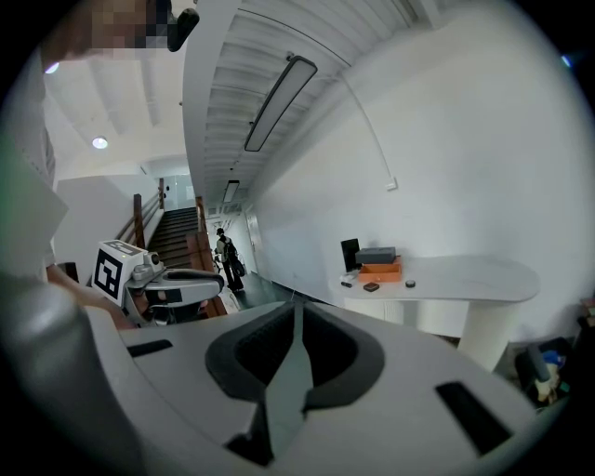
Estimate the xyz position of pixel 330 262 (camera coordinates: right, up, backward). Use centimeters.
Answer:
(37.3, -31.1, -161.8)

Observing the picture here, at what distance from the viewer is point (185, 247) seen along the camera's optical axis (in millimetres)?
3239

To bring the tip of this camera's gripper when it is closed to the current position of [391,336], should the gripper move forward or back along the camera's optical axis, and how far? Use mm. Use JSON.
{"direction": "back", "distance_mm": 50}

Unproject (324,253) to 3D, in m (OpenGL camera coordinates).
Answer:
(0.315, -0.206, -1.668)

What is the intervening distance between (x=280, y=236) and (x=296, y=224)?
58.2 centimetres

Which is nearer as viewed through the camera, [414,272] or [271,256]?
[414,272]

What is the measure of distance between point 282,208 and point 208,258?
151.5 centimetres

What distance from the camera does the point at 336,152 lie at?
1.243 metres

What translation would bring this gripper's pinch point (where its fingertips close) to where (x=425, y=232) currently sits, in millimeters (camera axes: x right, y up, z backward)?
(883, 76, -677)

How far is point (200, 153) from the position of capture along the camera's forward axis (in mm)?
1475

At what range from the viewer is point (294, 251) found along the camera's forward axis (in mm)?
2233

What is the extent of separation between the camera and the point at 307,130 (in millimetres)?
1472

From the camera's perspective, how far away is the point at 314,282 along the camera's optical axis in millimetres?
1945

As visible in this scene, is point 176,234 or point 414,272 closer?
point 414,272

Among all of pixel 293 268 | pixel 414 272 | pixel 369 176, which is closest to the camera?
pixel 414 272

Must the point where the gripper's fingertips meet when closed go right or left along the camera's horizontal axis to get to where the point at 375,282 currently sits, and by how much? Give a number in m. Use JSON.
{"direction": "right", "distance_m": 0.444}

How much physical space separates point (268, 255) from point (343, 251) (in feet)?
8.008

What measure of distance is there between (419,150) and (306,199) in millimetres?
1296

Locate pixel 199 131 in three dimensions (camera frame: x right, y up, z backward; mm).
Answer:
(-1067, 1126, -1119)

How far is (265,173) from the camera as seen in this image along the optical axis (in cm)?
257.4

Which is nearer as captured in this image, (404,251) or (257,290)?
(404,251)

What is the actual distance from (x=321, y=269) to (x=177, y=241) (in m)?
3.912

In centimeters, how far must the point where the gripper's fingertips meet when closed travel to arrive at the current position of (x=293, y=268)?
231.9

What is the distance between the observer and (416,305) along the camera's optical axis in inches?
33.85

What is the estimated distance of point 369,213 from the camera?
3.670ft

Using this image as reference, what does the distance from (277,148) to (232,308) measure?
2.290 metres

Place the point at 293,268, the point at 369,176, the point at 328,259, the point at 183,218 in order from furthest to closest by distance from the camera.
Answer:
the point at 183,218 → the point at 293,268 → the point at 328,259 → the point at 369,176
